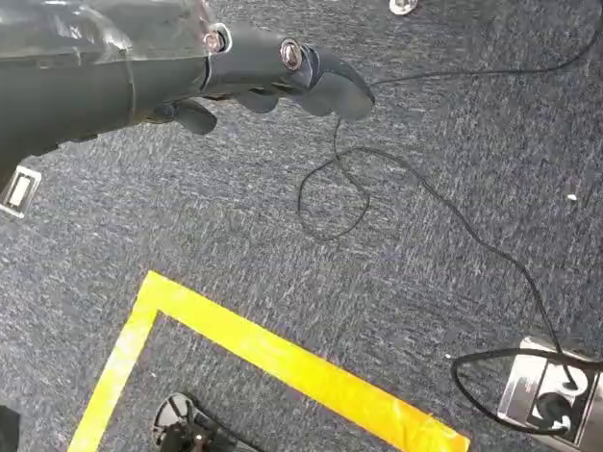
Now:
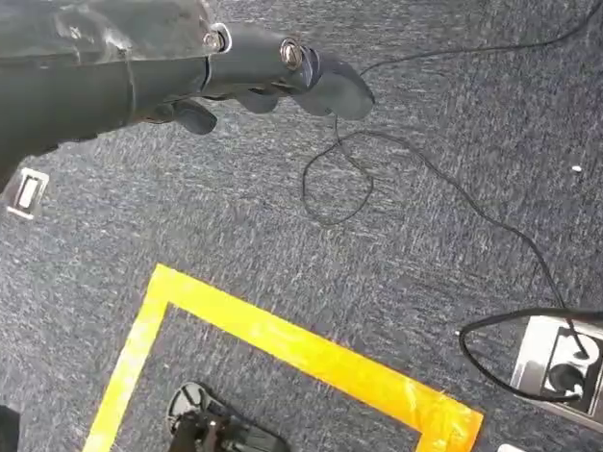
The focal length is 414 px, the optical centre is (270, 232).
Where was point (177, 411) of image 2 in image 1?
[163, 422]
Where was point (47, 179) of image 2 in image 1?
[40, 177]
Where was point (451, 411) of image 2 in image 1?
[438, 434]
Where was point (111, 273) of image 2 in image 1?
[101, 277]
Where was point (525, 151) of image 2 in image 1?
[522, 177]
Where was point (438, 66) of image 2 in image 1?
[438, 87]
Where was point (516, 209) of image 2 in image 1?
[511, 234]
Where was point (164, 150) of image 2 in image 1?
[161, 155]
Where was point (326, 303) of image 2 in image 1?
[318, 319]
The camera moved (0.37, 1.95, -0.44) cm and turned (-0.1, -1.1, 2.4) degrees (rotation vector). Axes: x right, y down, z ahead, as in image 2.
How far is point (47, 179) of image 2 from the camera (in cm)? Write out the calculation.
Match in image 1: (40, 177)
Lens distortion: small
Corrected for the turn = (40, 177) rotated by (0.1, 1.1, -2.4) degrees = (48, 186)
Parallax in y = 186 − 179 = 7 px, too small to triangulate
Depth by eye ≈ 93.8 cm
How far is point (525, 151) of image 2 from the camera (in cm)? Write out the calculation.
Match in image 1: (522, 177)
Lens distortion: small
Corrected for the turn = (522, 177) rotated by (0.1, 1.1, -2.4) degrees = (531, 165)
Parallax in y = 165 − 151 = 14 px
Pixels from centre = 165 − 232 = -67 px
Depth = (focal length × move down − pixels from centre × move ahead) ÷ parallax = (414 × 1.95 − (-67) × (-0.44)) ÷ 14 = (807.3 − 29.48) ÷ 14 = 777.82 ÷ 14 = 55.6 cm
